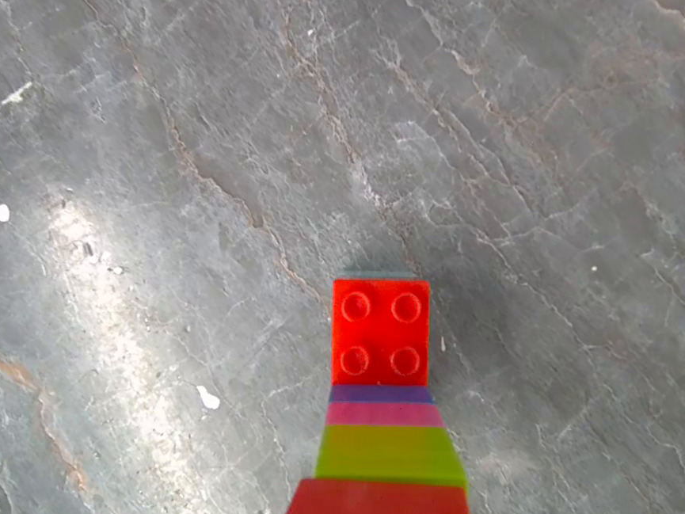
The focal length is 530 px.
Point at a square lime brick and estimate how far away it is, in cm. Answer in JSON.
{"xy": [379, 454], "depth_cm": 11.8}
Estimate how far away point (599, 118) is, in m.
0.226
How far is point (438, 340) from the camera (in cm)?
23.1
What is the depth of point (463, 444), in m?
0.233
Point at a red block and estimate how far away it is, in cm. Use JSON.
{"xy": [379, 306], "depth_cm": 17.6}
